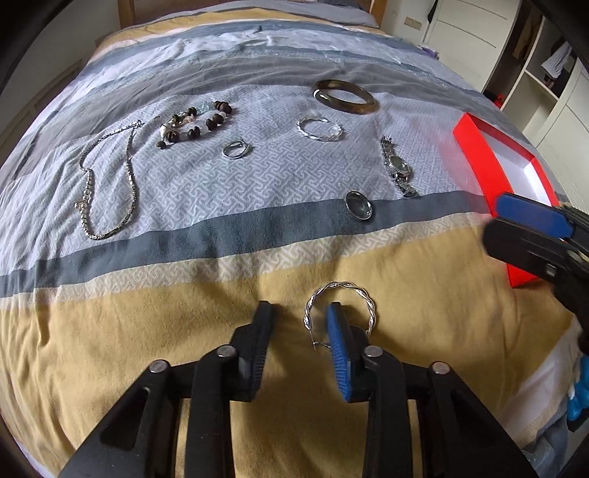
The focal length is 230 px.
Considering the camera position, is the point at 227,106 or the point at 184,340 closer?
the point at 184,340

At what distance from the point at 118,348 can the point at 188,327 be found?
1.84 inches

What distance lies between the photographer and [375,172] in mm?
159

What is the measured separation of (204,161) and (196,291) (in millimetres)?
95

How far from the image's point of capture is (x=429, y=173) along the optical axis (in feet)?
0.562

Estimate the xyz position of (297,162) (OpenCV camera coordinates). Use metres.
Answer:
(-0.001, -0.062, 0.151)

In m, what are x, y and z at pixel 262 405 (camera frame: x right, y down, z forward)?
(-0.017, 0.070, 0.085)

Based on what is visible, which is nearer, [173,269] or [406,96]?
[173,269]

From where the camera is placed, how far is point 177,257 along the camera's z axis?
0.113 meters

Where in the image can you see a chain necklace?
(106, 175)

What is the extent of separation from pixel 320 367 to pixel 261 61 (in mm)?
388

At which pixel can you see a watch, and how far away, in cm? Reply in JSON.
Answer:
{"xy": [397, 167], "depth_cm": 16.7}

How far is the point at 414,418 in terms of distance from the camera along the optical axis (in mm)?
83

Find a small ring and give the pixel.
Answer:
(235, 148)

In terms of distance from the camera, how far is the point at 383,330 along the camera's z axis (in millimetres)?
105

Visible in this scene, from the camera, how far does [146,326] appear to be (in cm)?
9.3

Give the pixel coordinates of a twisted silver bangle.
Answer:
(311,301)

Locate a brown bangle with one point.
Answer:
(345, 96)

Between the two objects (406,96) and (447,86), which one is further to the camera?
(447,86)

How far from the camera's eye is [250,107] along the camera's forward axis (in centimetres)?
18.2

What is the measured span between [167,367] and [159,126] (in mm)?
206

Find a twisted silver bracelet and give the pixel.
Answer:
(318, 128)

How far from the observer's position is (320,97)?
0.668 ft
